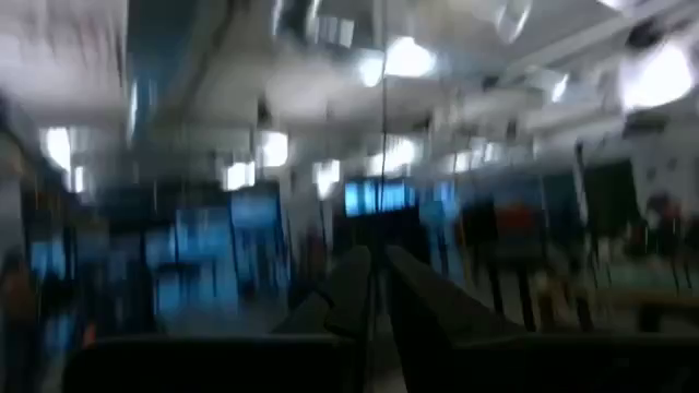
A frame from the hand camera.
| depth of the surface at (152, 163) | 10.3 ft |
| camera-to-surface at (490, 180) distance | 11.8 ft |
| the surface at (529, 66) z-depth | 10.3 ft |
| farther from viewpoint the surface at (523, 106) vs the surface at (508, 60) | the surface at (523, 106) |
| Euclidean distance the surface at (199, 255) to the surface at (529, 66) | 11.1 ft |
